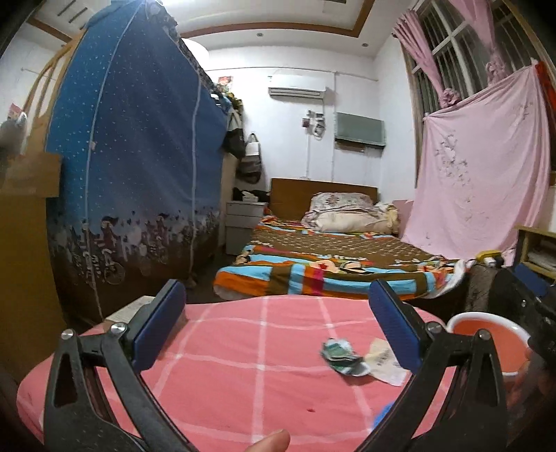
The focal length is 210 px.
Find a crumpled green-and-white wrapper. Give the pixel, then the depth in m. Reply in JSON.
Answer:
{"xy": [342, 354], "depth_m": 0.203}

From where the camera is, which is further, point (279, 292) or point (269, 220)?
point (269, 220)

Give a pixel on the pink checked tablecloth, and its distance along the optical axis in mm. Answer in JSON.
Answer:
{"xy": [243, 347], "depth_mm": 232}

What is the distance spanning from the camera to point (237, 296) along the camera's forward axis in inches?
25.46

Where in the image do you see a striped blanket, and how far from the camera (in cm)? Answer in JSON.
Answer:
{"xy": [330, 271], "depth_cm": 72.5}

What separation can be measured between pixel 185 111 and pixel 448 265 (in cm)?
164.8

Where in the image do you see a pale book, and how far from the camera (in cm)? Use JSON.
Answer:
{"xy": [130, 309], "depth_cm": 24.5}

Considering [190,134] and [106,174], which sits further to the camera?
[190,134]

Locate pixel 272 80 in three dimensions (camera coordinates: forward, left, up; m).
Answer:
(2.328, 0.019, 1.822)

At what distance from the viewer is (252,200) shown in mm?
2300

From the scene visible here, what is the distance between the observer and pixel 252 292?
65.1cm

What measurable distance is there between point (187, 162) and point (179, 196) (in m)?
0.213

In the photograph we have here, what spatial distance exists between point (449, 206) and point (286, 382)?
5.368ft

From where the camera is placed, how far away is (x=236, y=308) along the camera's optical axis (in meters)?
0.340

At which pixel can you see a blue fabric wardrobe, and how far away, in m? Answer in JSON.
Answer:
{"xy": [138, 173], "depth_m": 0.715}

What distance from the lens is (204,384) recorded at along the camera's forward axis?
0.162 metres

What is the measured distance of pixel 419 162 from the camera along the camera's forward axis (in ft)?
5.282

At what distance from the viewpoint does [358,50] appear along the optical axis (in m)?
2.219

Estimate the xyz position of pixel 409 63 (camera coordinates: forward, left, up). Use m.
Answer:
(1.447, -1.450, 1.694)

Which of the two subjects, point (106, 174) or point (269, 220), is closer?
point (106, 174)

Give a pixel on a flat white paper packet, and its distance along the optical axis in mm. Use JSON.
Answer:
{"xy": [384, 363], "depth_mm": 180}

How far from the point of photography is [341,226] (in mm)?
1974

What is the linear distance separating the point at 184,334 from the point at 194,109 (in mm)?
1262
